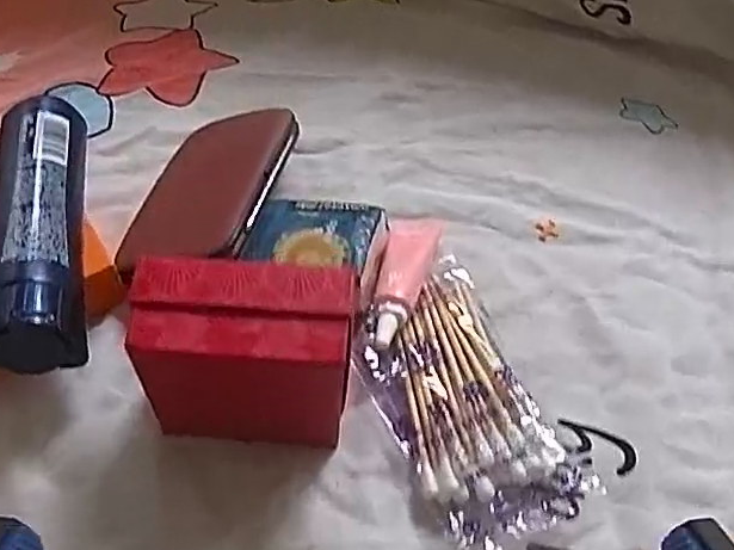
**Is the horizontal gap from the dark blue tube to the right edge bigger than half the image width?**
Yes.

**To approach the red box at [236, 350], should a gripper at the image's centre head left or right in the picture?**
Left.

